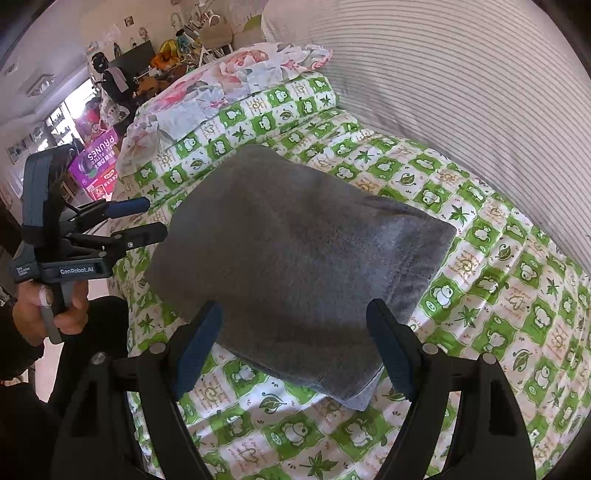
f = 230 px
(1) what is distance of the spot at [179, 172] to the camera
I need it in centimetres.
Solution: 35.8cm.
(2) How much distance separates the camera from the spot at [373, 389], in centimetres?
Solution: Roughly 14.9cm from the viewpoint.
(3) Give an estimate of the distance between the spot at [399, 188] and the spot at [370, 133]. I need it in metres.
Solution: Around 0.145m, point to point.
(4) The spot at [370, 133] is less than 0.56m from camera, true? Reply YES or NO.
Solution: YES
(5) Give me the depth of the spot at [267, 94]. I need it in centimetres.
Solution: The depth is 35.4cm.
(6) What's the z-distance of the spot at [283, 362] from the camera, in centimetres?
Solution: It's about 14.4cm away.
